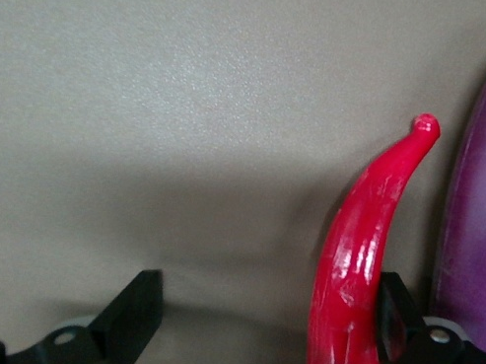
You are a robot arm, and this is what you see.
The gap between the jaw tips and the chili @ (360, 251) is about 5.0 centimeters.
